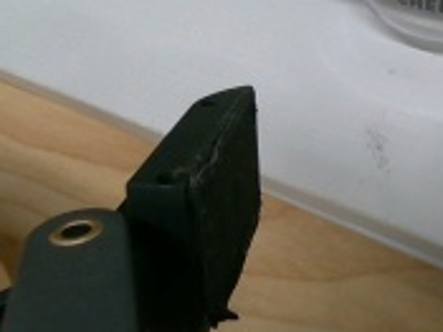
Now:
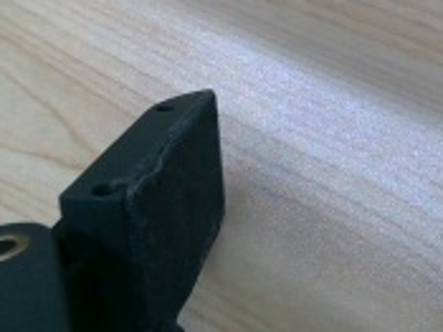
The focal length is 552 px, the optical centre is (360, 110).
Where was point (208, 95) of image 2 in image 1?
on the gripper
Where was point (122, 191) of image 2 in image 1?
on the gripper
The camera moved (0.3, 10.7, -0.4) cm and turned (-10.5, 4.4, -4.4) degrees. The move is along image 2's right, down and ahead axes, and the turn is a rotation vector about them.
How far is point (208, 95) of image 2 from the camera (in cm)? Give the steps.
In image 1: it moves with the camera, so can't triangulate
Estimated depth: about 9.1 cm
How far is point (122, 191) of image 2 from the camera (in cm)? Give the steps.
In image 1: it moves with the camera, so can't triangulate
Estimated depth: about 6.4 cm
